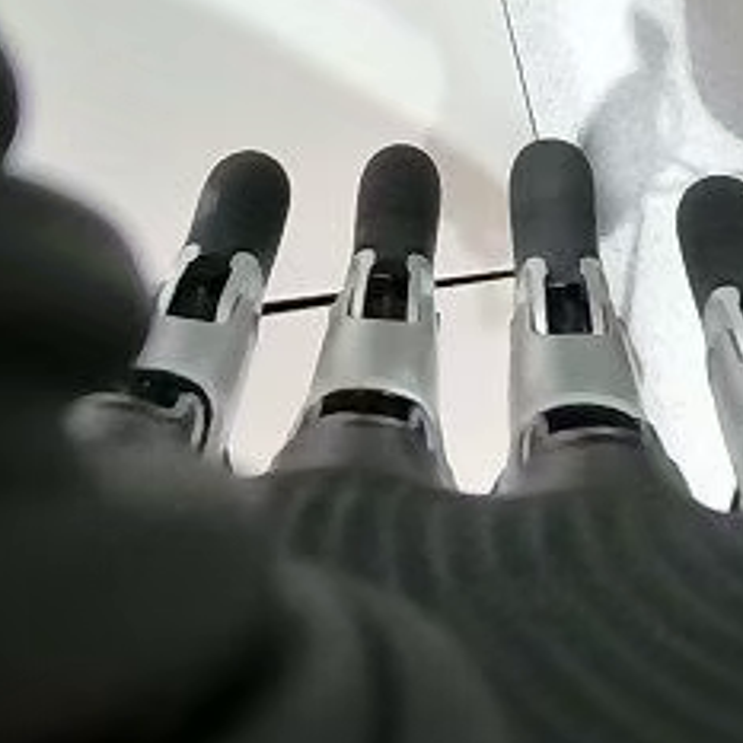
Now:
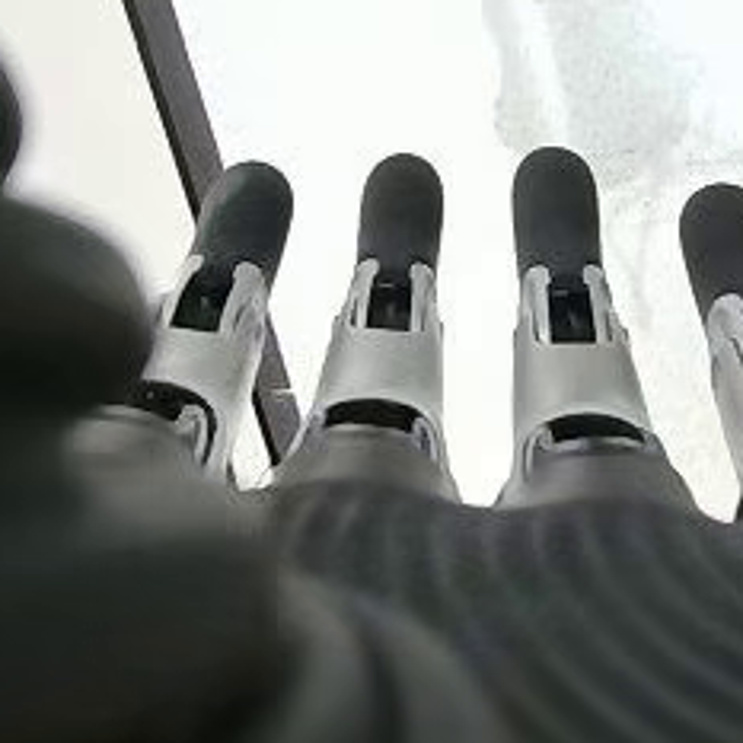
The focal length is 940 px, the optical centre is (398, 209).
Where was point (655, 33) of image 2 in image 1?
out of view
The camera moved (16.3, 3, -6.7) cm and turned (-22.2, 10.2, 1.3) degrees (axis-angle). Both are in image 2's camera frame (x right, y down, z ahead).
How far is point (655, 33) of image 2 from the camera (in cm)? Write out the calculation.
Match in image 1: out of view, so can't triangulate
Estimated depth ≈ 55.5 cm
